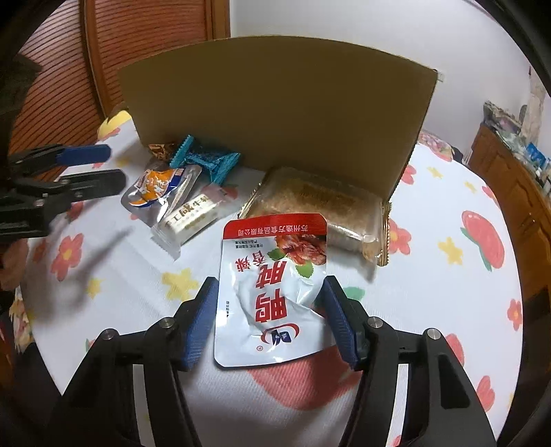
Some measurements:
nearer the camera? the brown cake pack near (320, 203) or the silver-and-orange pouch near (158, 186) The brown cake pack
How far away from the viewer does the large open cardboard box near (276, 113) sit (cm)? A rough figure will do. 14 cm
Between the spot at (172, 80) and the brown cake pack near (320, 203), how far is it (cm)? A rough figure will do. 17 cm
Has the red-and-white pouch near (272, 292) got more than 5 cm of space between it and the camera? Yes
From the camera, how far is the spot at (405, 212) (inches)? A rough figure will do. 6 in
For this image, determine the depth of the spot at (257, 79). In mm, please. 122 mm
